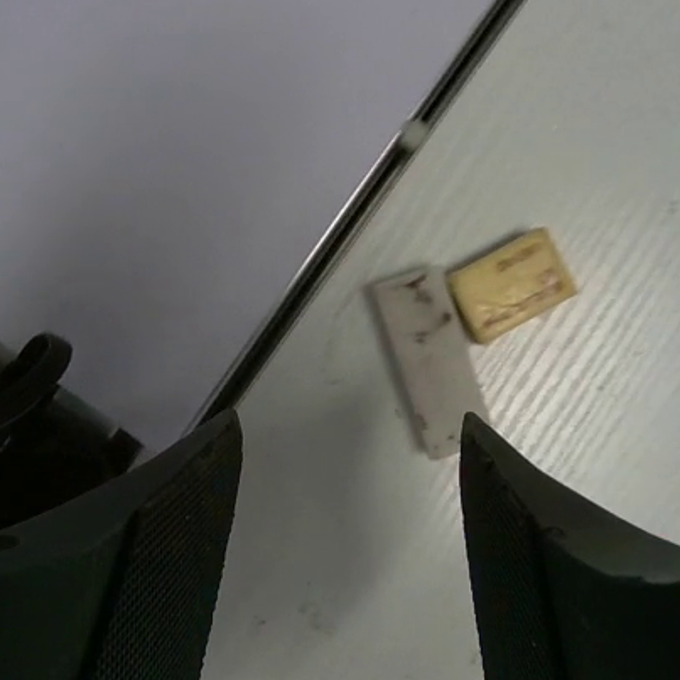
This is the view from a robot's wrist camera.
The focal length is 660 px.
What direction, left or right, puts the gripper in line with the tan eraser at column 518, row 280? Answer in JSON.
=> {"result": "right"}
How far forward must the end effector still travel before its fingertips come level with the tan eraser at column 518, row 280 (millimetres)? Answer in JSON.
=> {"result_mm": 54}
